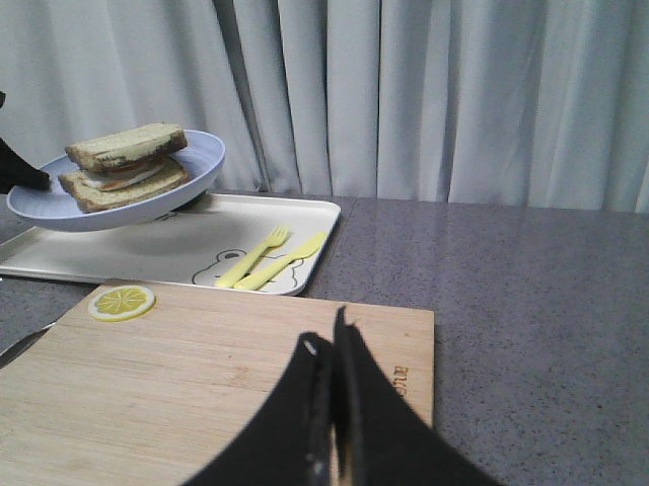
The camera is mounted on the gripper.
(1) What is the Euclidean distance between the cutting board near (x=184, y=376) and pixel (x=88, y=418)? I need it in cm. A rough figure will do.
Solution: 7 cm
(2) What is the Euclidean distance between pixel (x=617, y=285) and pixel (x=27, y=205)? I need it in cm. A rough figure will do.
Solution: 62 cm
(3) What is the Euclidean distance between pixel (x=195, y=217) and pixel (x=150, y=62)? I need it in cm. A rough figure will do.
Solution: 26 cm
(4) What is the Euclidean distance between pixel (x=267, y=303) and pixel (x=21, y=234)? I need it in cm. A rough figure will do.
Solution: 37 cm
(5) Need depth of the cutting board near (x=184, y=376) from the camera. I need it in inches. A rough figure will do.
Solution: 15 in
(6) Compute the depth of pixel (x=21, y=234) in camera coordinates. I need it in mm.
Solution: 633 mm
